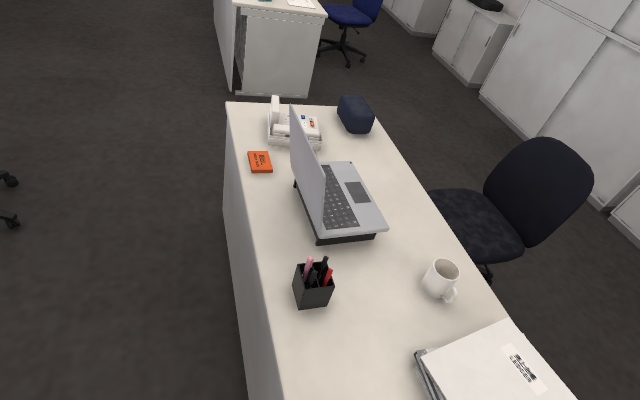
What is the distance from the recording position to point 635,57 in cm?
265.0

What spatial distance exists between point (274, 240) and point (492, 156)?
2.67 m

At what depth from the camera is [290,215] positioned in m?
1.21

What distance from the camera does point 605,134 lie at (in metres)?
2.86

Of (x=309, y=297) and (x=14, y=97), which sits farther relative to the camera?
(x=14, y=97)

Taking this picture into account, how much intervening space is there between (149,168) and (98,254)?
651 mm

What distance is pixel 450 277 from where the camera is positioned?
1.09m

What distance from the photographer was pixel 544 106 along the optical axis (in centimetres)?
330.2

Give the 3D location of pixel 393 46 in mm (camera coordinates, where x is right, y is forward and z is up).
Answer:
(913, 4676, 1907)

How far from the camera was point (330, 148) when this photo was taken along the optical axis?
1532 millimetres

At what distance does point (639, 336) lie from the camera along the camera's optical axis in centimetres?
208.3

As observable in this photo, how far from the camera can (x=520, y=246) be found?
1703mm

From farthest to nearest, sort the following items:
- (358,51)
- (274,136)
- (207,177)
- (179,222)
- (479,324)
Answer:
1. (358,51)
2. (207,177)
3. (179,222)
4. (274,136)
5. (479,324)

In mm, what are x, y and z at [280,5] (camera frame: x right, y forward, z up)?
(-284, 2707, 1399)

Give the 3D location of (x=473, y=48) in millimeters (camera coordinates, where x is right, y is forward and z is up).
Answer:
(1671, 4097, 1649)

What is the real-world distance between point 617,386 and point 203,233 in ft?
7.15

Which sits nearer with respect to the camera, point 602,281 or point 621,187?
point 602,281

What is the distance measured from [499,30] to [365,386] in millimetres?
3993

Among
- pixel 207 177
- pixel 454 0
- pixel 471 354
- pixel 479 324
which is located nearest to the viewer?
pixel 471 354

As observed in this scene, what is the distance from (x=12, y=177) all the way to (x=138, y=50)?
1.77 meters

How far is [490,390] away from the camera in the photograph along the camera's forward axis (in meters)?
0.84

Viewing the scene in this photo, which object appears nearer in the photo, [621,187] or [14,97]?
[14,97]

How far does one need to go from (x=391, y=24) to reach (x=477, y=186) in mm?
3461
